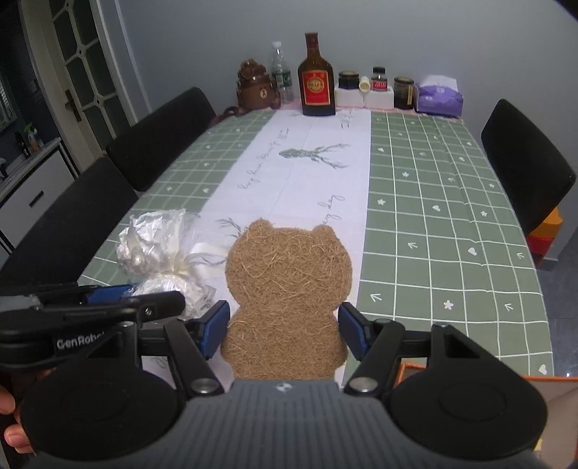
If I drew a straight line from pixel x=197, y=205 to pixel x=392, y=263, how long would it be?
A) 63.5 centimeters
B) 36.2 centimeters
B
Determine the distance from pixel x=278, y=170 to pixel x=439, y=262.
A) 35.4 centimeters
B) 62.5 centimeters
A
How much further away from here is pixel x=73, y=160 than pixel x=376, y=351?
A) 285.9 centimeters
B) 134.2 centimeters
B
